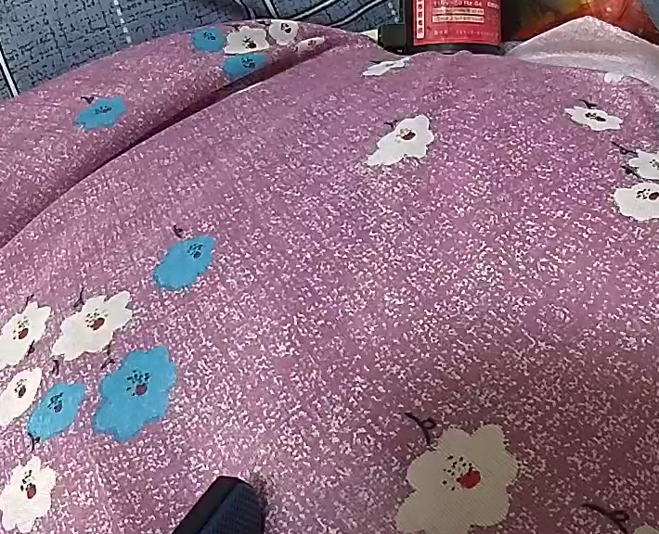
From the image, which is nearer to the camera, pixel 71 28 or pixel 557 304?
pixel 557 304

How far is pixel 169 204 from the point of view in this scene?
0.651ft

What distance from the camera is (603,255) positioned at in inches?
5.16

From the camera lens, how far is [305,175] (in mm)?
190

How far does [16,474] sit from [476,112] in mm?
186

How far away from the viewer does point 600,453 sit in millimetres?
96

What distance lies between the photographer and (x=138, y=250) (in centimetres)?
18.3

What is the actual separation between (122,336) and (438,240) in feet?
0.30

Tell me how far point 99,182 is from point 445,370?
16.8cm

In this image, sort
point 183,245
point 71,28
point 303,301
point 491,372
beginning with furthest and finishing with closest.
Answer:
point 71,28 → point 183,245 → point 303,301 → point 491,372

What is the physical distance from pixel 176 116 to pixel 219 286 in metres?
0.12

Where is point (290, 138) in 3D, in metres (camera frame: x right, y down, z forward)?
(-0.016, -0.048, 0.214)

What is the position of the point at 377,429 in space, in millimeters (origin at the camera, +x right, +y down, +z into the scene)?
(9, 33, 115)

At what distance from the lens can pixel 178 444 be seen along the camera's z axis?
0.12 m

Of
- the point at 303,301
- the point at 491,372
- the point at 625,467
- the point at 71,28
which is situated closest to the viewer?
the point at 625,467

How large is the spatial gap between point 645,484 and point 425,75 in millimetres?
188

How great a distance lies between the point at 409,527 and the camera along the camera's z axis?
0.323ft

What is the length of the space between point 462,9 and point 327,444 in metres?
0.25

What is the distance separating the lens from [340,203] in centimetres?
17.3

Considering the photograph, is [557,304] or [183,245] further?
[183,245]

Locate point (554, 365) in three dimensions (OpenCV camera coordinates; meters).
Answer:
(0.047, 0.021, 0.113)

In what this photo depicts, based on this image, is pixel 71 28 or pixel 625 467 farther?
pixel 71 28

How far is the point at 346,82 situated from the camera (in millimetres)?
246
